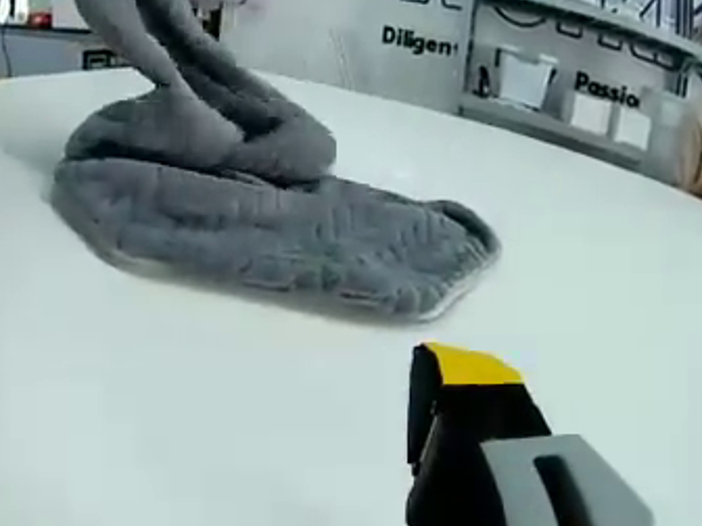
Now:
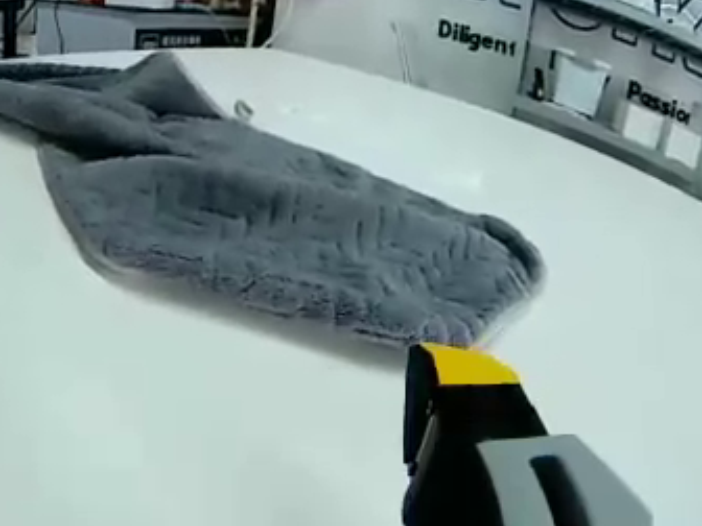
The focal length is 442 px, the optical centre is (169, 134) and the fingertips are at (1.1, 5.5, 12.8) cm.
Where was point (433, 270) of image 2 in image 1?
[401, 247]
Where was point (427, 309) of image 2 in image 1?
[398, 277]
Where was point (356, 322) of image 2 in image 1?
[340, 288]
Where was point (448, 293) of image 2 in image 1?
[415, 264]
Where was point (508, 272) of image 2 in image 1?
[467, 246]
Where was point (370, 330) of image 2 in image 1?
[353, 294]
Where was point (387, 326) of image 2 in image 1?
[366, 291]
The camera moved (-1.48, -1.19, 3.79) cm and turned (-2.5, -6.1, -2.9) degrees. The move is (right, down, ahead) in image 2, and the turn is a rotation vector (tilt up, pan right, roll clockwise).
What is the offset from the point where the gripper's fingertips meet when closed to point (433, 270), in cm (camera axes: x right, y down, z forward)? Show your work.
In image 1: (401, 247)
Lens distortion: too large to triangulate
Depth by eye ~ 23.5 cm
Right of the camera ~ 16.7 cm
Down from the camera ~ 8.6 cm
From the fingertips = (right, down, depth) - fingertips = (16.7, 8.6, 23.5) - (1.1, 5.5, 12.8) = (15.6, 3.1, 10.7) cm
Would closing now pinch that exact spot? no
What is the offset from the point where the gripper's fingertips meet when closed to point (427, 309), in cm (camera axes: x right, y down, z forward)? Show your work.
In image 1: (398, 277)
Lens distortion: too large to triangulate
Depth by eye ~ 20.1 cm
Right of the camera ~ 14.3 cm
Down from the camera ~ 9.7 cm
From the fingertips = (right, down, depth) - fingertips = (14.3, 9.7, 20.1) - (1.1, 5.5, 12.8) = (13.2, 4.2, 7.3) cm
Would closing now pinch that exact spot? no
